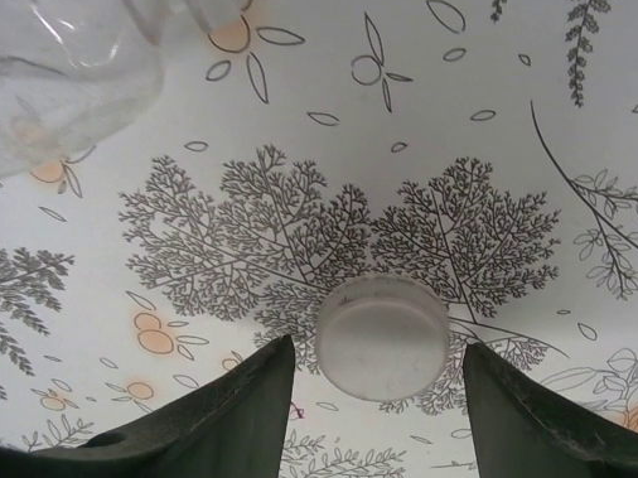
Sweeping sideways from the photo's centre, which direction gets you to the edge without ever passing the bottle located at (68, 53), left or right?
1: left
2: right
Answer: 2
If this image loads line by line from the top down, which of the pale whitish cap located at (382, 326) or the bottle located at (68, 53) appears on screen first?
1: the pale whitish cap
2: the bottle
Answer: 2
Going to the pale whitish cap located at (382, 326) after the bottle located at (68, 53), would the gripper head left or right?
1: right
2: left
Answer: 1
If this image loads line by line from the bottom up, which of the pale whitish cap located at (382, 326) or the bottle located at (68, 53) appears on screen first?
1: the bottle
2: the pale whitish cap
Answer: 2
